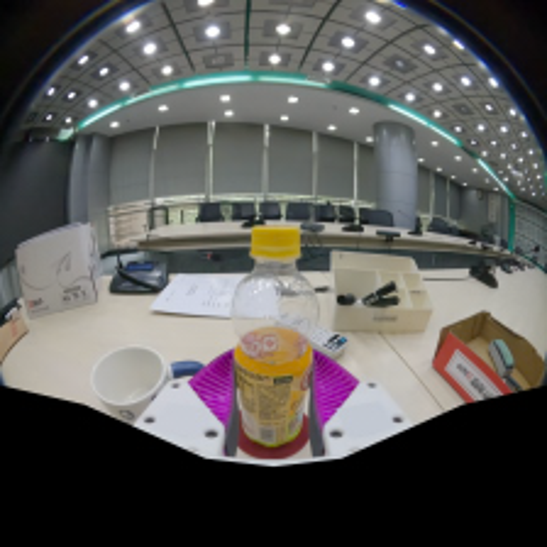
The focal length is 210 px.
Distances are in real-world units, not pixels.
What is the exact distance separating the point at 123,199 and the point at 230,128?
3100 millimetres

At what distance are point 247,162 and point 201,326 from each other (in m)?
5.046

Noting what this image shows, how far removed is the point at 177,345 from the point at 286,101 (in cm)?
424.2

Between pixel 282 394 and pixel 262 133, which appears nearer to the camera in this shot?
pixel 282 394

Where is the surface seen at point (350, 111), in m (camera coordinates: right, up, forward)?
(1.500, 3.169, 3.055)

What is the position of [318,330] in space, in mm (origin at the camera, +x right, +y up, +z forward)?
(79, -103, 363)

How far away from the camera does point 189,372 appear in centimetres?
19.8

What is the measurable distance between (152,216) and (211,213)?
1.427 meters

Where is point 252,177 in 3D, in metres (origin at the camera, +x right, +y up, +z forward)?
(-0.508, 2.305, 4.771)

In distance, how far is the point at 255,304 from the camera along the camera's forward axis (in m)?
0.119

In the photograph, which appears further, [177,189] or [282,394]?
[177,189]

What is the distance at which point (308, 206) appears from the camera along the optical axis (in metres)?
4.744

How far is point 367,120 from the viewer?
3.364 metres

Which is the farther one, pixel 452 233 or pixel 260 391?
pixel 452 233

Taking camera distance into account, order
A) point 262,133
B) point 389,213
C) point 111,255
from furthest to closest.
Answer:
point 262,133, point 111,255, point 389,213

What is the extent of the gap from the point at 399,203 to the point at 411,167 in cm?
88.1

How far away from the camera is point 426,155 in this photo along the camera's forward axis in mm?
4406

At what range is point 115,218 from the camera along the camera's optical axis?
403.9cm

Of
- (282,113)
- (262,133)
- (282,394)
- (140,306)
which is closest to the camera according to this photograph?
(282,394)

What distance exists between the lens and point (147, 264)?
58.6 cm

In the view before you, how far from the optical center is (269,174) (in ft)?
15.958

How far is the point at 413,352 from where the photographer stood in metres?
0.311

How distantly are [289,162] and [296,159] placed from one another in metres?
0.215
